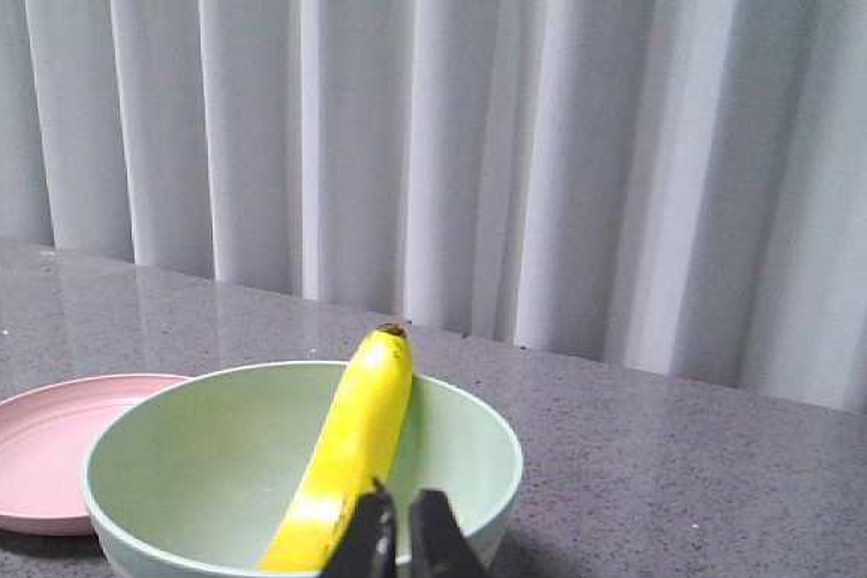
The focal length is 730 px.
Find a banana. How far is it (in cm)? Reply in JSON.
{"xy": [343, 457], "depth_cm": 35.6}
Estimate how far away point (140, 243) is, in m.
0.957
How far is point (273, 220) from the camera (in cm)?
85.8
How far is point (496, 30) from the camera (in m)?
0.679
